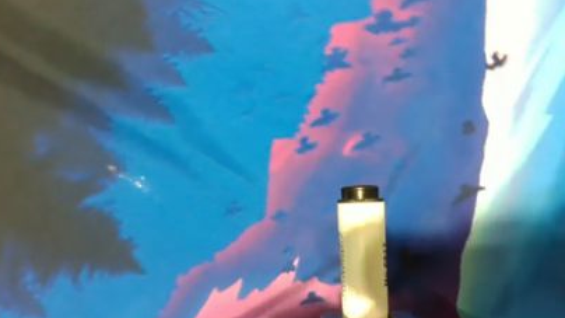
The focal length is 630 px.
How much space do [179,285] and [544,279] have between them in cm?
21.2

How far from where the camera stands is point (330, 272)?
36.3cm

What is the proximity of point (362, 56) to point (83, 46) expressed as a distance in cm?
16.1

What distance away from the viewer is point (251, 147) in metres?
0.365

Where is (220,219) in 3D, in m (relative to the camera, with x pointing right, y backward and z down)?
(-0.036, -0.361, 0.035)

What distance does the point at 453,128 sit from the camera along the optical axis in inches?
14.80

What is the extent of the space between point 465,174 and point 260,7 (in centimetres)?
15.4

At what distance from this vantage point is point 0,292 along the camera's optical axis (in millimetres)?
347

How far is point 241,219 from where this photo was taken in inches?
14.24

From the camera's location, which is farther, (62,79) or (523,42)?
(523,42)

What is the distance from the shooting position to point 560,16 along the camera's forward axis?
0.383 meters

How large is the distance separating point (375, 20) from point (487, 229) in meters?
0.138

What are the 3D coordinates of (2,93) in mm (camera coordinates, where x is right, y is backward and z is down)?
(-158, -354, -37)

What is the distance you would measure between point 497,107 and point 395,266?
111 millimetres

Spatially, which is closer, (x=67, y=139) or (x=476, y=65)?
(x=67, y=139)

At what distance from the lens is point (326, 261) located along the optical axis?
363 millimetres

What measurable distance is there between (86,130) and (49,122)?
2.1 cm

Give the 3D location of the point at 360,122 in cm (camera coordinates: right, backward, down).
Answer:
(4.5, -37.2, -2.1)

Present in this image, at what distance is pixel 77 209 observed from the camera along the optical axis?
0.355 metres

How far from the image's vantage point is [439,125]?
0.375 meters

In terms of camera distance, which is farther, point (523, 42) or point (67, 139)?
point (523, 42)
